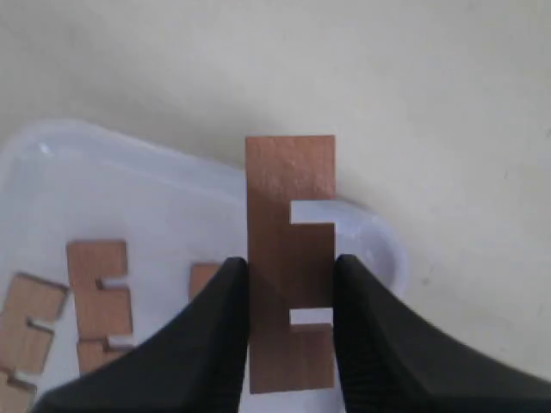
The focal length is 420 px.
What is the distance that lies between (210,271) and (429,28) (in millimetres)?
156

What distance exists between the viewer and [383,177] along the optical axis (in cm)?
20.7

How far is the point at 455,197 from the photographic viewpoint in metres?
0.210

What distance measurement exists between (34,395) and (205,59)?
0.182m

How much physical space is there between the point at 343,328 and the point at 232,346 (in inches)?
1.17

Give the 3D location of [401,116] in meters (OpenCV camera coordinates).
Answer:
(0.061, -0.035, 0.205)

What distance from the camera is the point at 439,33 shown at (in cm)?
20.4

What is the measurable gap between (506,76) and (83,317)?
0.766ft

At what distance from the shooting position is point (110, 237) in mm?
202

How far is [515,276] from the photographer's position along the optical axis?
21.6 cm

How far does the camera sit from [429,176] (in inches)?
8.20

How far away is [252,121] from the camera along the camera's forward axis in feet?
0.660

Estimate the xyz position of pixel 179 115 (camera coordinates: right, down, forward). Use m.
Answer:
(-0.044, -0.035, 0.199)

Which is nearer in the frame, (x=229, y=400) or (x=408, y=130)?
(x=229, y=400)

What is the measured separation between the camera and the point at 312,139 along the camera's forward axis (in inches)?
4.62

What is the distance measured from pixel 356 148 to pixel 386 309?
0.129 metres

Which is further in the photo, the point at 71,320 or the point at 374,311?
the point at 71,320

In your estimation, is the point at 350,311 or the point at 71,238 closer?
the point at 350,311

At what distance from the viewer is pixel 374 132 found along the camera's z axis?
20.5 centimetres

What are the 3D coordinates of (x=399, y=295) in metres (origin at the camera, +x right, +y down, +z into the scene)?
(0.061, 0.052, 0.210)
